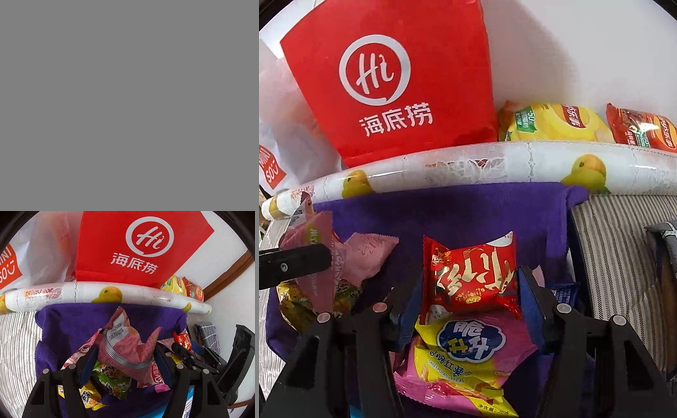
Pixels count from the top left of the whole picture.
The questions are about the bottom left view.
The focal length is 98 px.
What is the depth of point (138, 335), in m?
0.102
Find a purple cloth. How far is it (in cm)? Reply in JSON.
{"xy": [71, 325], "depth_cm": 15.4}
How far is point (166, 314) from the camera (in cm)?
23.7
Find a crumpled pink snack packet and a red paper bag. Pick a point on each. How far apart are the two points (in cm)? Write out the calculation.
Crumpled pink snack packet: pixel (127, 346), depth ≈ 8.6 cm
Red paper bag: pixel (135, 243), depth ≈ 12.3 cm
Gap in the image plane ≈ 15.3 cm
Depth gap = 12.3 - 8.6 = 3.7 cm
Straight-line distance = √(gap in the image plane² + depth gap²) = √(15.3² + 3.7²) = 15.7 cm
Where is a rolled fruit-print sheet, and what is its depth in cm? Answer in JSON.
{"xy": [111, 293], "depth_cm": 15.8}
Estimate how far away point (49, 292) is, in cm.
11.5
